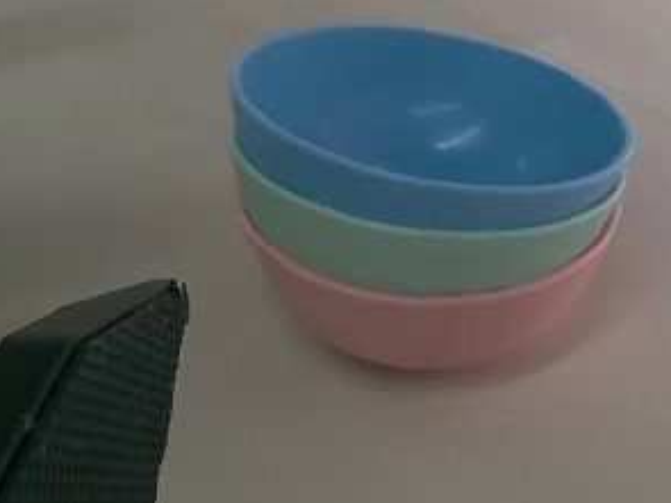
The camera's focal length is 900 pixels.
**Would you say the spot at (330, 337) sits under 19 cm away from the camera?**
No

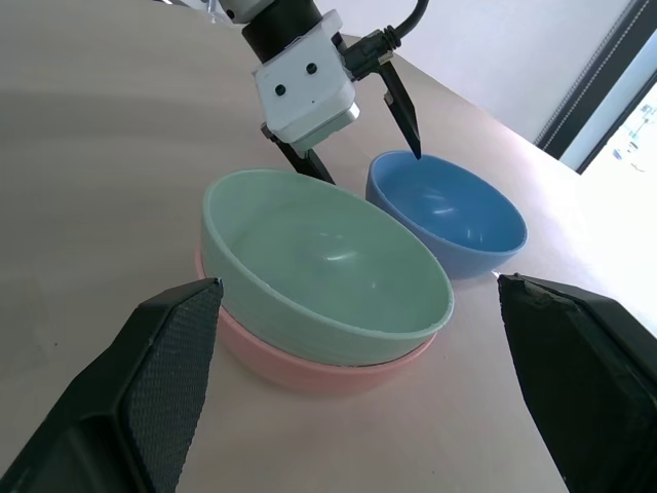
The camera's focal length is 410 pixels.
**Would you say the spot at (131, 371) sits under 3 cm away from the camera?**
No

